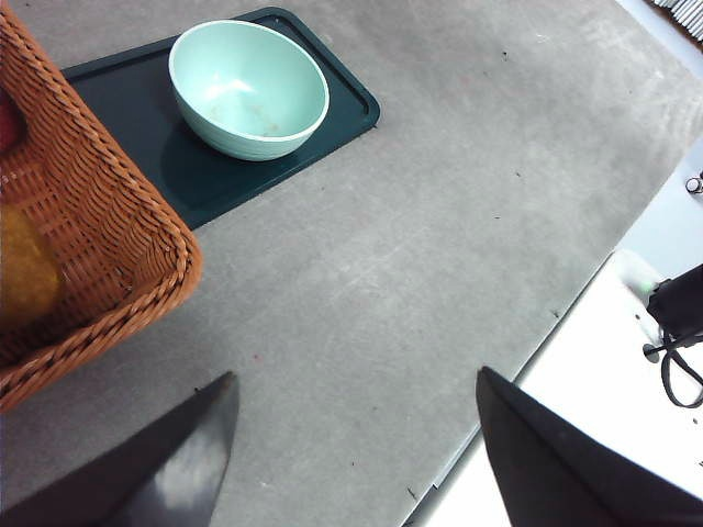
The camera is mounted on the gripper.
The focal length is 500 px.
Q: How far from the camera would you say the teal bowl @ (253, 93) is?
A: around 17.5in
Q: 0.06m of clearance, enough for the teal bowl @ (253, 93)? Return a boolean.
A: false
